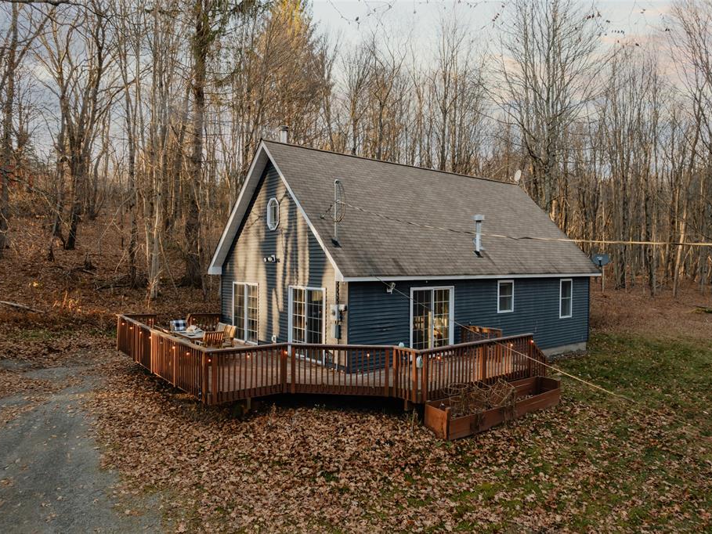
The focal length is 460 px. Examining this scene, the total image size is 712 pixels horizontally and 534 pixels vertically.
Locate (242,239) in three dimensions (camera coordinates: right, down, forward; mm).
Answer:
(-3864, -947, 15572)

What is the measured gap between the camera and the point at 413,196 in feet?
52.2

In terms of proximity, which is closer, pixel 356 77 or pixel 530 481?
pixel 530 481

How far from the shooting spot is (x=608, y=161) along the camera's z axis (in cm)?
3821

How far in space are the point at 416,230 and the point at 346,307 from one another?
4183 millimetres

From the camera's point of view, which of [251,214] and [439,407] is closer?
[439,407]

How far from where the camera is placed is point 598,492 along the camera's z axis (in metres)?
8.19

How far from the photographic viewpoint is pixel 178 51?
1974 cm

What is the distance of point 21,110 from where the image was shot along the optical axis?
15.2 metres

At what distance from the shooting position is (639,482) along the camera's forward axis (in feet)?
28.0

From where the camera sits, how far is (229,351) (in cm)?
925

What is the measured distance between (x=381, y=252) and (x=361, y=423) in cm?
457

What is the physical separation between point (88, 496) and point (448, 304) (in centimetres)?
981

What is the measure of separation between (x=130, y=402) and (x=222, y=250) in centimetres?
656

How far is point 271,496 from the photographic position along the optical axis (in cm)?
741

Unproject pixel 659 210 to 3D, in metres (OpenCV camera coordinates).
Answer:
(27.15, -5.10, 42.00)

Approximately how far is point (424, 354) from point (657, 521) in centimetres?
460

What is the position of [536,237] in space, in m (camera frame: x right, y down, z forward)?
(7.03, -1.14, 18.10)

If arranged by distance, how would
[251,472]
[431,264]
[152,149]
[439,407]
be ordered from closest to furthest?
[251,472], [439,407], [431,264], [152,149]

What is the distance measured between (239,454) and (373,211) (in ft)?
26.0

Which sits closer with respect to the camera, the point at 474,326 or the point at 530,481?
the point at 530,481

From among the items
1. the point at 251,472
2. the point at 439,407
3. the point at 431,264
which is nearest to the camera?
the point at 251,472

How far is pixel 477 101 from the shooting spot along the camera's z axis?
33414mm
